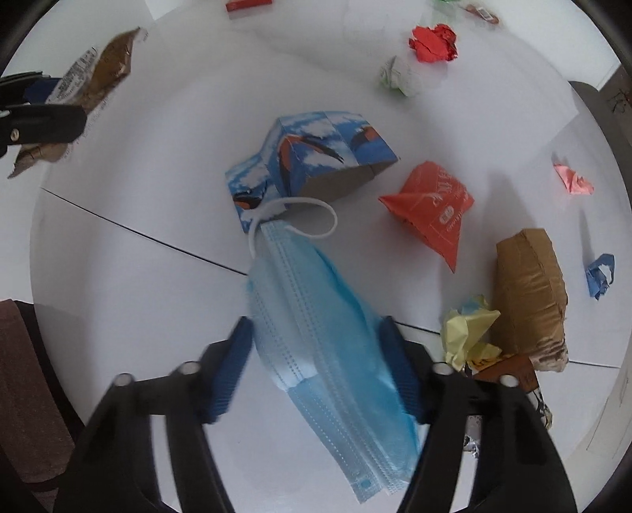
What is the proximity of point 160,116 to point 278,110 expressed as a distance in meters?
0.12

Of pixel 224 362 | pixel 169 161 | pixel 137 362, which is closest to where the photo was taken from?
pixel 224 362

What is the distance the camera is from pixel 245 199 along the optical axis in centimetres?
14.5

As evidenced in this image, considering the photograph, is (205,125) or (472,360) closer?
(472,360)

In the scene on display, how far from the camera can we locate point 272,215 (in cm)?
14.3

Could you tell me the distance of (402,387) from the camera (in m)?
0.08

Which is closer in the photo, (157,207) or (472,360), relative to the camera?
(472,360)

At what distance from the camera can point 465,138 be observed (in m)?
0.16

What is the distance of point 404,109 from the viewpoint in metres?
0.17

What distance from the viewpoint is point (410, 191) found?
0.14 m

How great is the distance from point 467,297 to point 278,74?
0.790ft

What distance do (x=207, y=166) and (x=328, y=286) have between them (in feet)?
0.41

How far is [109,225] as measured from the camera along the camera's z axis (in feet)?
0.50

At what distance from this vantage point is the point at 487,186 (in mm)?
150

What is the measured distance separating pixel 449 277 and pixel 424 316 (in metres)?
0.03

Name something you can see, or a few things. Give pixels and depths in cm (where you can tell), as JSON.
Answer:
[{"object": "blue face mask", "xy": [316, 336], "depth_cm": 10.0}, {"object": "orange-red pouch", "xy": [431, 205], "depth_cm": 12.0}, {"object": "blue bird-print carton", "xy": [312, 157], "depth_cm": 11.7}, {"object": "yellow paper wad", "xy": [468, 332], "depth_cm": 10.9}, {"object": "brown crushed bag", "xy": [529, 300]}]

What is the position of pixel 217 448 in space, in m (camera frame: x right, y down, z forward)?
(-0.066, 0.129, 0.118)

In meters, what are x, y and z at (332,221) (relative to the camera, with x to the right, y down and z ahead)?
(0.011, -0.023, 0.146)
